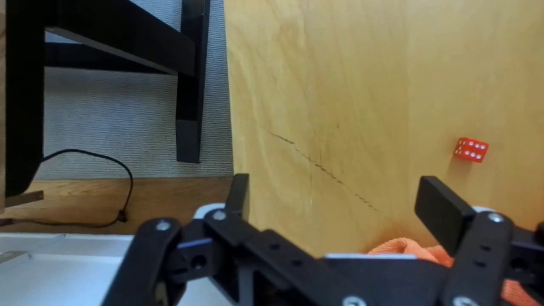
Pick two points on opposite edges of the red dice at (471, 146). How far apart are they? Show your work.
Real size ≈ 1.7 cm
Edges: (467, 160), (474, 138)
Apparent size = √((474 − 467)² + (160 − 138)²) = 23 px
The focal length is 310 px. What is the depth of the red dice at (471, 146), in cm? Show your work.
Distance = focal length × real size / apparent size = 310 × 1.7 / 23 = 22.9 cm
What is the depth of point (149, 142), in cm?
111.8
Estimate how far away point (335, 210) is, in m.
0.260
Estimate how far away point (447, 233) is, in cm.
13.2
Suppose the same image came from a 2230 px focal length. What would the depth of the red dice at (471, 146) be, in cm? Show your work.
Distance = focal length × real size / apparent size = 2230 × 1.7 / 23 = 164.8 cm
